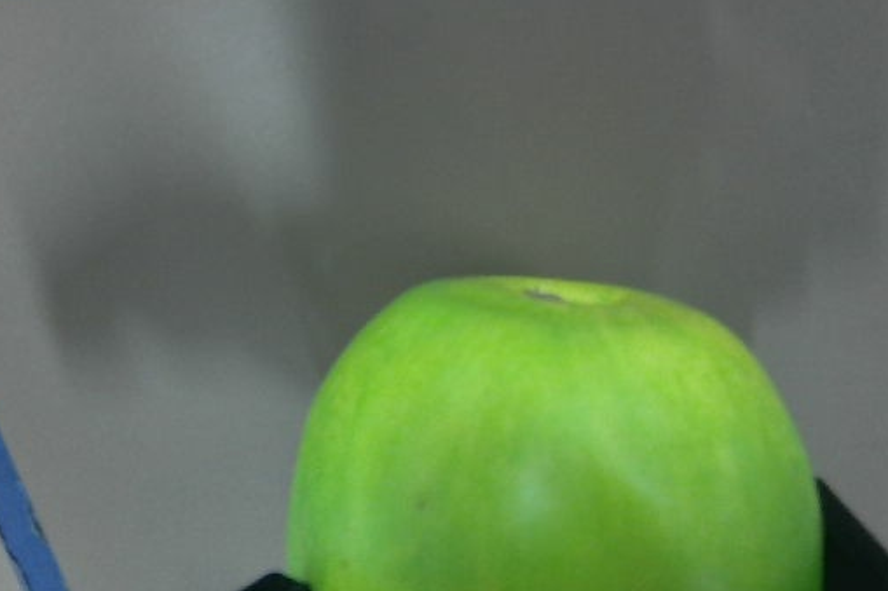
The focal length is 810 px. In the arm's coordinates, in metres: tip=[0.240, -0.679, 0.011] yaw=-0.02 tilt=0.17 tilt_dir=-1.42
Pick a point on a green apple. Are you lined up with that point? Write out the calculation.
Green apple: at (529, 448)
Where the gripper would land: (512, 466)
Offset right in the picture ≈ -0.001 m
Offset up in the picture ≈ 0.029 m
Picture right, in the arm's axes = (cos(yaw), sin(yaw)) = (cos(-0.02), sin(-0.02)) = (1.000, -0.020)
Picture up, in the arm's axes = (-sin(yaw), cos(yaw)) = (0.020, 1.000)
Move = offset right × picture right + offset up × picture up = -0.001 × (1.000, -0.020) + 0.029 × (0.020, 1.000) = (0.000, 0.029) m
New position = tip + move = (0.240, -0.679) + (0.000, 0.029) = (0.240, -0.650) m
Distance to move = √(0.000² + 0.029²) = 0.029 m
Lined up (within 0.02 m)? 0.029 ≥ 0.02, so no
